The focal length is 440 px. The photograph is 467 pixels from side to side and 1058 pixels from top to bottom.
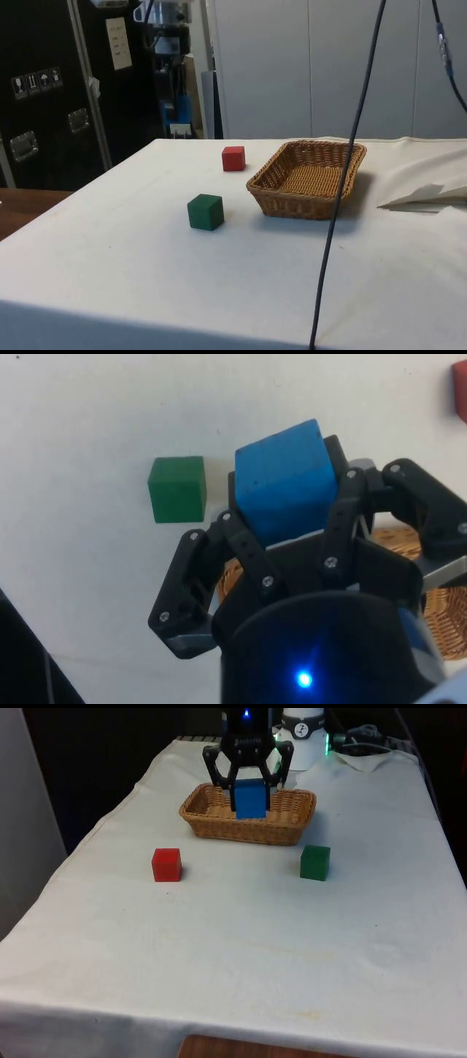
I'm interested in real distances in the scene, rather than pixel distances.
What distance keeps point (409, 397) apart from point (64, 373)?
0.315 meters

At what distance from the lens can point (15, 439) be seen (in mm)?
450

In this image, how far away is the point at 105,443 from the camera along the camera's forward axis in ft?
1.469

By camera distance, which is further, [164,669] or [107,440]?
[164,669]

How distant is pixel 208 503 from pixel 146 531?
0.274 ft

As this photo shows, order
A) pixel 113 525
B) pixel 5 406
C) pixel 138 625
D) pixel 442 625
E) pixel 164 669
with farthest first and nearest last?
pixel 164 669 → pixel 138 625 → pixel 442 625 → pixel 113 525 → pixel 5 406

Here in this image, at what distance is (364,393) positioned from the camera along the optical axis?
16.08 inches

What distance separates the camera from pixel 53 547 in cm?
53.3

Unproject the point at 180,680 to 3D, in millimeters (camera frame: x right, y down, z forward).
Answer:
(-84, 221, 687)

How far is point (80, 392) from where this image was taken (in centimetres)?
41.7

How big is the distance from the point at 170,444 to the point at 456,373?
269 mm

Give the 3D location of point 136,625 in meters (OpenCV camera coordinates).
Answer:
(-0.136, 0.122, 0.614)

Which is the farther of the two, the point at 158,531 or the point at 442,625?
the point at 442,625

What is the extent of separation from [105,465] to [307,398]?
0.705ft

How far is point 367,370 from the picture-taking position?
0.396 metres

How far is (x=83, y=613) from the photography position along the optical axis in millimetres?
602

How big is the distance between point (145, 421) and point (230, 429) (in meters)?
0.083

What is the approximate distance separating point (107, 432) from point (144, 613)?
258 mm

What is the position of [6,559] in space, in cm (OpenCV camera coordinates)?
(-28.0, 2.7, 54.9)

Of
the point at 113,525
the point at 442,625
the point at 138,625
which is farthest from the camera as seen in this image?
the point at 138,625

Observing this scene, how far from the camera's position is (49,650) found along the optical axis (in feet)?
2.140

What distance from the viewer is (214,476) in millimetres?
466

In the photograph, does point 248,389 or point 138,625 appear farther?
point 138,625
